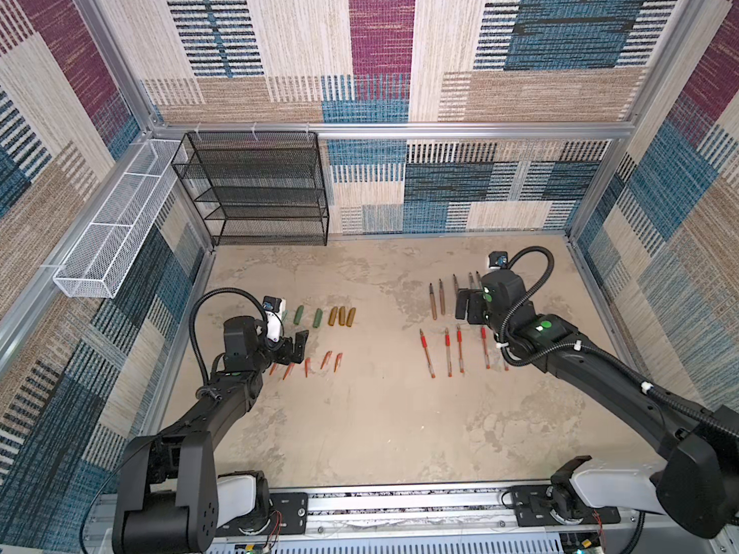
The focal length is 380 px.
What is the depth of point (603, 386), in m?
0.506
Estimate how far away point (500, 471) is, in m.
0.797
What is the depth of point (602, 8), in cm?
77.3
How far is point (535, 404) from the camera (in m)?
0.885
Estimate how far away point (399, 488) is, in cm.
78.7
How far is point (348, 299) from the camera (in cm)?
107.6
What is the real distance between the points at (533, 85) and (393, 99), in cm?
32.9
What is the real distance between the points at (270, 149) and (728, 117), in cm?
99.0
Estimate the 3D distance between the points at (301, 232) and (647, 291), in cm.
97.8
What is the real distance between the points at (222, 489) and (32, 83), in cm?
71.9
